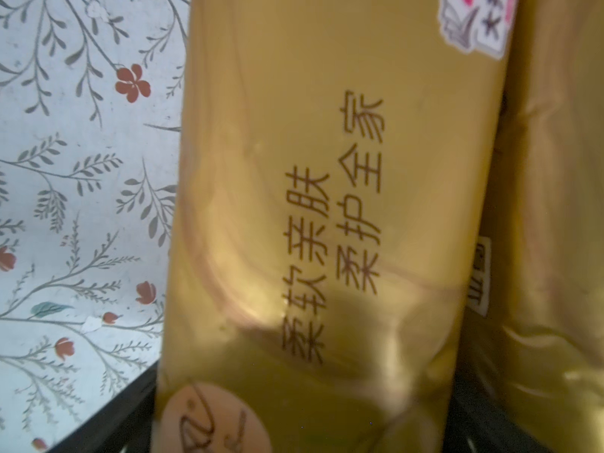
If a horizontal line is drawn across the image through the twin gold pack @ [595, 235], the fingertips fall below it.
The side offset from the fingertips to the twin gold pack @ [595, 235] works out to 6.6 cm right.
